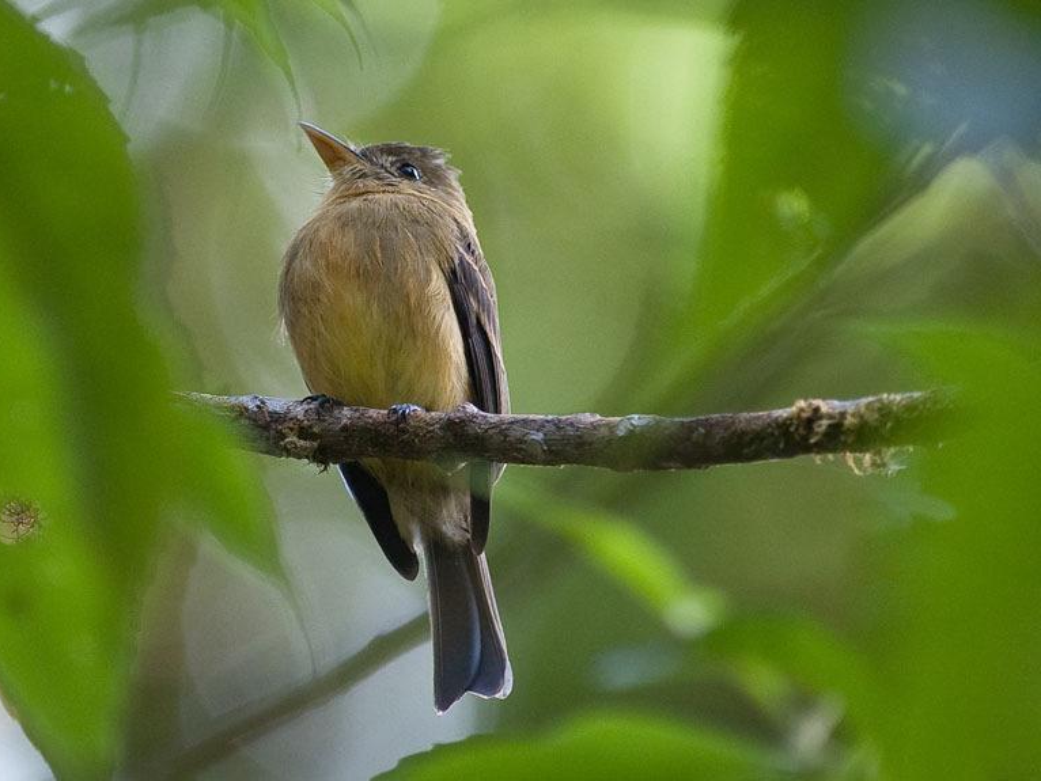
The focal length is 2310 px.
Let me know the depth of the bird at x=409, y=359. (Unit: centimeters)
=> roughly 52.8 cm
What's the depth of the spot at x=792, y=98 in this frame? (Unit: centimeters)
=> roughly 24.7 cm
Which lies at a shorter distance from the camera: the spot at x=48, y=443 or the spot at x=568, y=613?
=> the spot at x=48, y=443
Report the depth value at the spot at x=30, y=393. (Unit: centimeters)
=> roughly 25.7 cm
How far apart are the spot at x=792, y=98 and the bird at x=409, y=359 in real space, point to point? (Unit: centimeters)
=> roughly 28.4 cm
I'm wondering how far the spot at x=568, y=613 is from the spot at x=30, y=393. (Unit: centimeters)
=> roughly 43.3 cm
